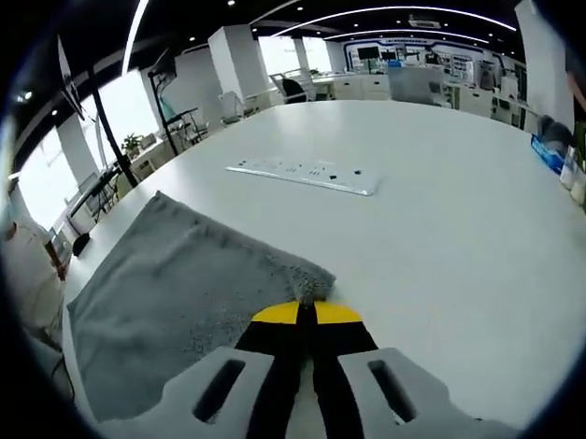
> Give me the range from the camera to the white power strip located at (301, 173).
about 11.1 inches
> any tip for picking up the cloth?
pinch it by a corner
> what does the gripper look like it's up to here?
folding or moving a cloth
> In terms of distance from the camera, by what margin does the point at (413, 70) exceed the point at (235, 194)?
about 39.3 inches
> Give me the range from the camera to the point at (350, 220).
about 7.5 inches
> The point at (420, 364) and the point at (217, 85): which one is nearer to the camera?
the point at (420, 364)
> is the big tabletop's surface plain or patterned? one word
plain
